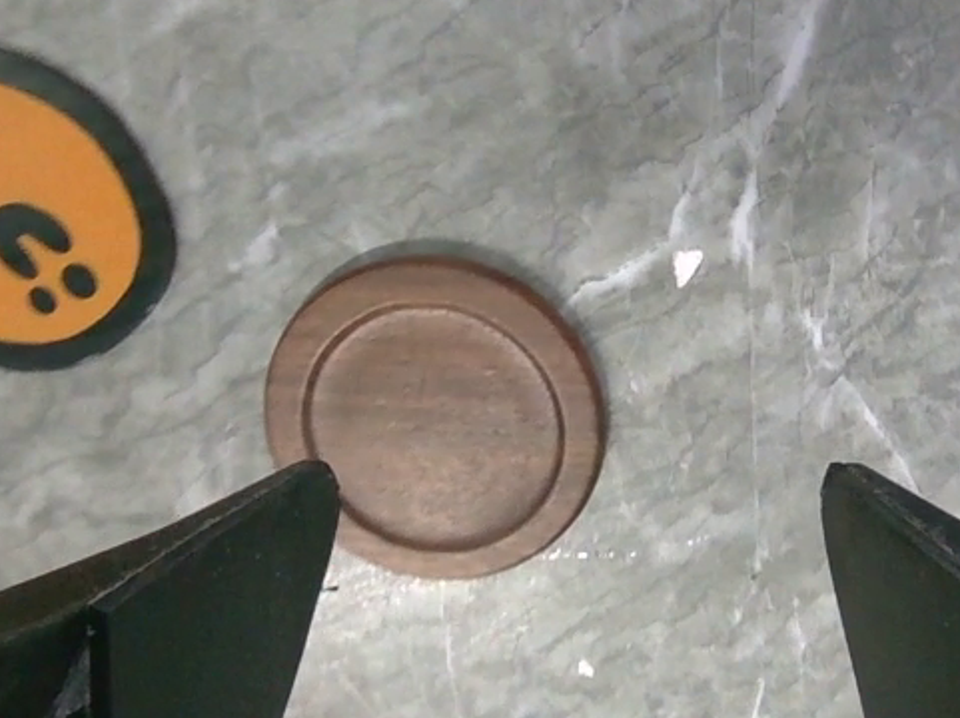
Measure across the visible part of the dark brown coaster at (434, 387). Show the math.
Real size ~ 9.0 cm
Edges: (335, 282), (543, 547)
Apparent size = sqrt((543 - 335)**2 + (547 - 282)**2) = 337 px
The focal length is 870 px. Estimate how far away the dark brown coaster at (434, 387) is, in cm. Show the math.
Depth = focal length * real size / apparent size = 870 * 9.0 / 337 = 23.2 cm
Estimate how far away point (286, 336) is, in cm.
22.3
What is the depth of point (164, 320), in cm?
22.8
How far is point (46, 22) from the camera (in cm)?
20.7
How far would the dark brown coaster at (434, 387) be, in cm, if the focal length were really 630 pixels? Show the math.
Depth = focal length * real size / apparent size = 630 * 9.0 / 337 = 16.8 cm
